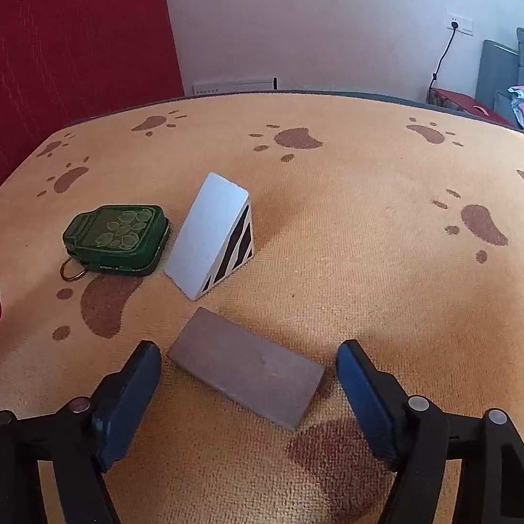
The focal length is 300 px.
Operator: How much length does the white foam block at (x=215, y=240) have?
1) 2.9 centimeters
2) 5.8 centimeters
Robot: 2)
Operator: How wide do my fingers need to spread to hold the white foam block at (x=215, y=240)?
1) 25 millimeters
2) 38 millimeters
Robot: 2)
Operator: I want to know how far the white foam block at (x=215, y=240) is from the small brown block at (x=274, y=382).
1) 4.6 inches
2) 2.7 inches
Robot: 2)
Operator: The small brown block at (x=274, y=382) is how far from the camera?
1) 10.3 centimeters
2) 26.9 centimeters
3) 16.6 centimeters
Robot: 1)
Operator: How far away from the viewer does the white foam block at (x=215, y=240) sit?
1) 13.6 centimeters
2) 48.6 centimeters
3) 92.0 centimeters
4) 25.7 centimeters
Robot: 1)
